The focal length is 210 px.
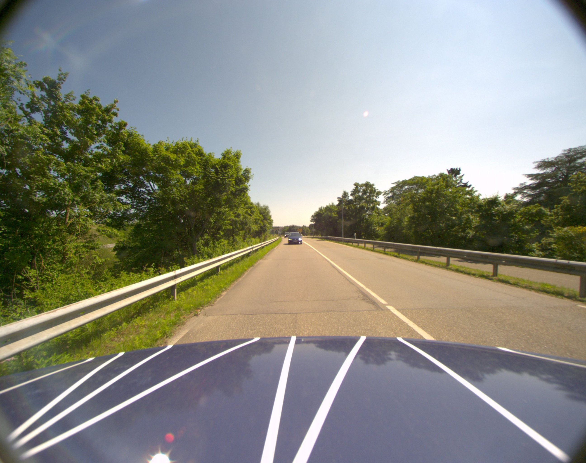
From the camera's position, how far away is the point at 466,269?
8.84 meters

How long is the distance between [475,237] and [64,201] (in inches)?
766

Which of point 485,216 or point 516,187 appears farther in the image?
point 516,187

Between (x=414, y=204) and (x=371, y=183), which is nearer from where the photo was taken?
(x=414, y=204)

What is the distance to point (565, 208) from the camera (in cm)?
2437

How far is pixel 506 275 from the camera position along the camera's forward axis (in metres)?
8.20

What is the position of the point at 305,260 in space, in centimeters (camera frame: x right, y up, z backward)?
(66, -149, -1155)

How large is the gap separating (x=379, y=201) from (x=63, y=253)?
4002 centimetres

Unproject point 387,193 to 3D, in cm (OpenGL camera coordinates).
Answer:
(3489, 1497, -7674)

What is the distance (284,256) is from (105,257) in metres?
23.6

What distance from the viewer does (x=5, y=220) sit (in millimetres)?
6936

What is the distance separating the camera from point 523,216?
11.7m

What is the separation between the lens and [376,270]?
836 centimetres

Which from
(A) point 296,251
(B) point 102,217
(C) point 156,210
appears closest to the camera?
(B) point 102,217

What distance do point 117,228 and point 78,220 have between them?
643cm

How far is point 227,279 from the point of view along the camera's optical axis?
6958 mm

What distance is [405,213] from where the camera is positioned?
2386 cm

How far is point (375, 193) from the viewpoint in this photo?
38229mm

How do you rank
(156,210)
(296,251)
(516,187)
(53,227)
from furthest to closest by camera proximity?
1. (516,187)
2. (296,251)
3. (156,210)
4. (53,227)

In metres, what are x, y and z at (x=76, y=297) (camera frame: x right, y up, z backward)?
(-5.72, -1.66, -5.40)

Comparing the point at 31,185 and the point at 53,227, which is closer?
the point at 31,185

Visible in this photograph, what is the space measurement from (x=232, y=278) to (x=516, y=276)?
1095 centimetres

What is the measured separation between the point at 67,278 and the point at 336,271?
955cm
